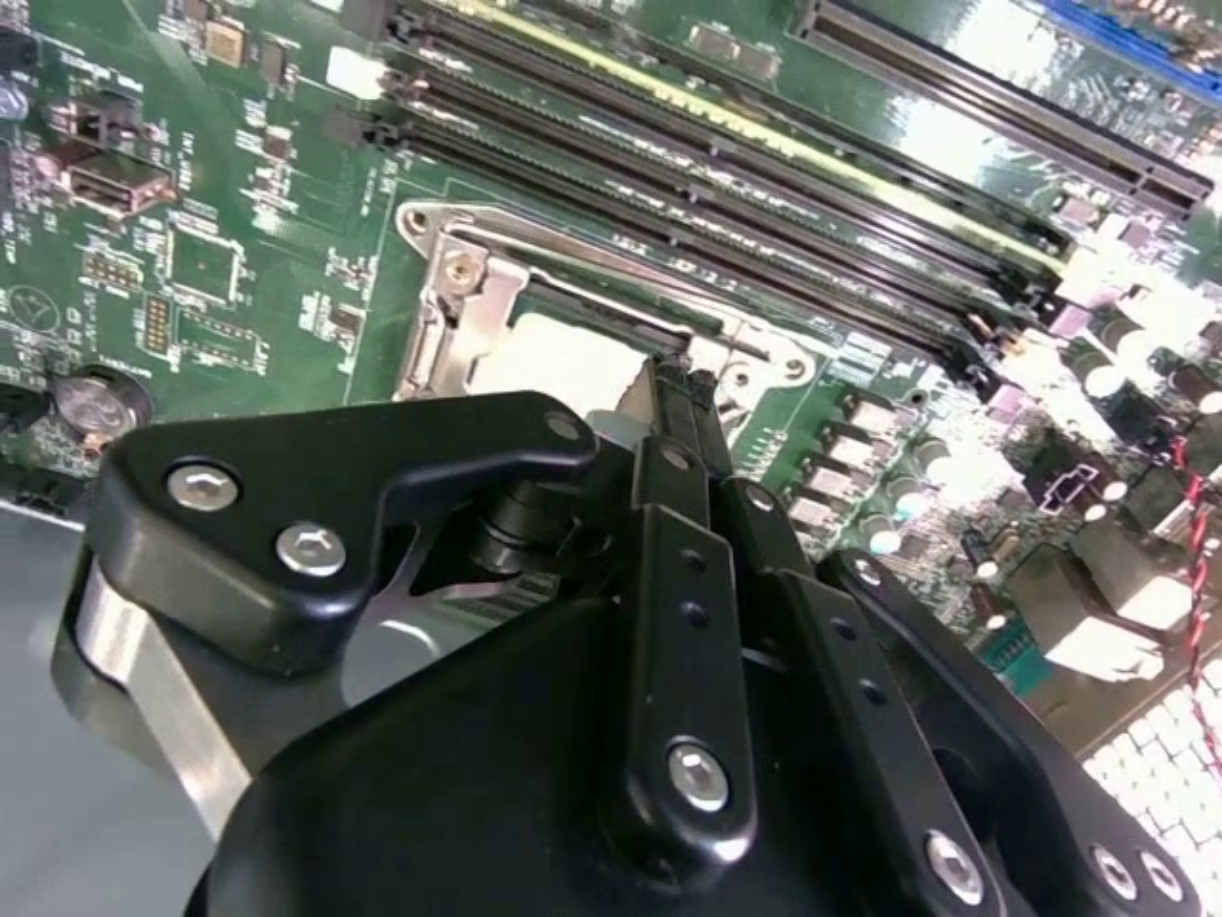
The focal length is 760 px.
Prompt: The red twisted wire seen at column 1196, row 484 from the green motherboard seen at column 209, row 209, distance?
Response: about 0.23m

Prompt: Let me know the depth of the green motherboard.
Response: about 0.17m

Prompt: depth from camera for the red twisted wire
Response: about 0.16m

